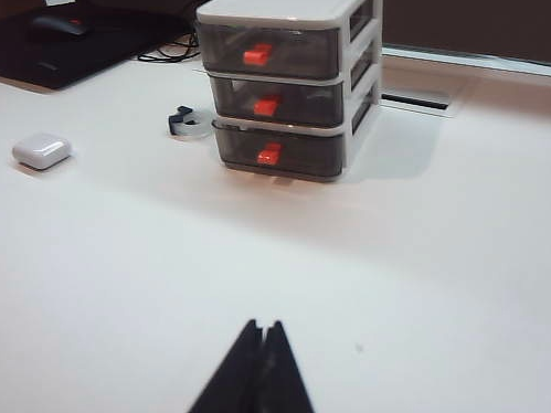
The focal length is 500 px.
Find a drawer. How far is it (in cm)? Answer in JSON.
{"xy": [242, 98], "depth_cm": 46.3}
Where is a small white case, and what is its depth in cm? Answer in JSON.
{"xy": [40, 150], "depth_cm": 52.5}
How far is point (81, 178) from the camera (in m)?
0.51
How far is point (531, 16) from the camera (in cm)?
60.7
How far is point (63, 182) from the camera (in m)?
0.51
